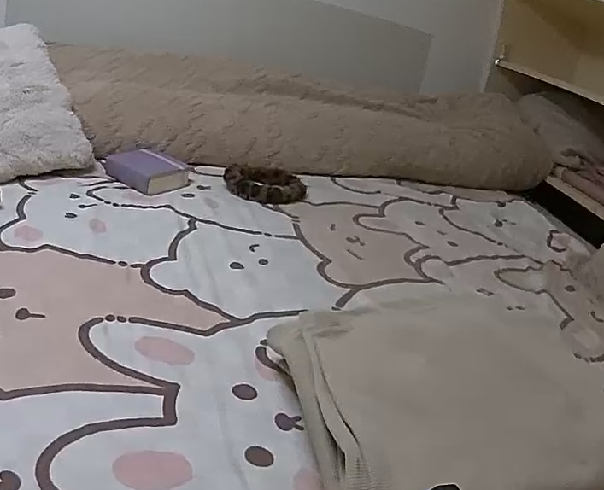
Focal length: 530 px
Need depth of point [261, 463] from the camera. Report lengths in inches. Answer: 15.9 in
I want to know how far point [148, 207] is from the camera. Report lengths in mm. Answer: 840 mm
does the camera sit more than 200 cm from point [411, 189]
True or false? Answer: false
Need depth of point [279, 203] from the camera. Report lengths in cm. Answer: 96.0 cm
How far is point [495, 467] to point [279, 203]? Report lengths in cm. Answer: 67.5 cm
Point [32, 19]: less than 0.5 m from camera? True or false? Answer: false
